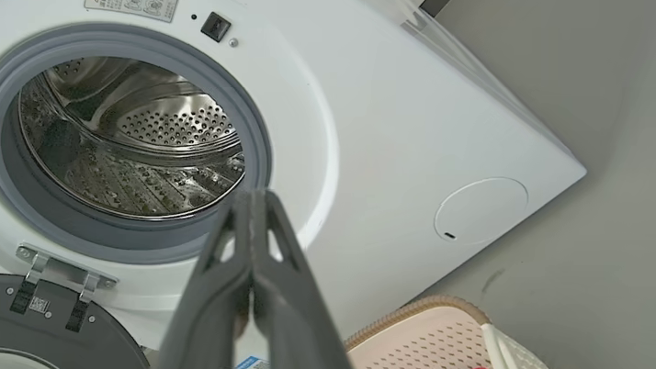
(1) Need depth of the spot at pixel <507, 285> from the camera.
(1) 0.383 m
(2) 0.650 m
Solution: 2
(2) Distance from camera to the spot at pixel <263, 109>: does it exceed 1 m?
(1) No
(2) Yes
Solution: 1
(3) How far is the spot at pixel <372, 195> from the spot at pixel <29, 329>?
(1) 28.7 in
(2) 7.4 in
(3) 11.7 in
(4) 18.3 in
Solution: 4
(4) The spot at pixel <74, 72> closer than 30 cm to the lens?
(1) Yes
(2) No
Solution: 2
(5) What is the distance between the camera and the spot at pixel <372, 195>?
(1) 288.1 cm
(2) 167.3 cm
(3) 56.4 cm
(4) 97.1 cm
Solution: 3
